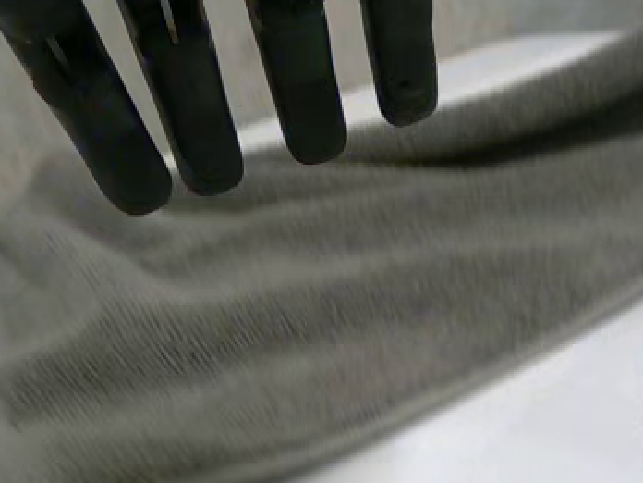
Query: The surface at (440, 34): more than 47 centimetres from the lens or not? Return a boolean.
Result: True
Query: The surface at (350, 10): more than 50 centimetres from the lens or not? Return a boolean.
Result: True
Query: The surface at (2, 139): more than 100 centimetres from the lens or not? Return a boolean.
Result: False
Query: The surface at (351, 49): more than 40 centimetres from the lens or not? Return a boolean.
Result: True
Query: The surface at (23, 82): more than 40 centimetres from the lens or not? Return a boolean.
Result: True
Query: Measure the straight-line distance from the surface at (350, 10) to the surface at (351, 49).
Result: Approximately 42 millimetres
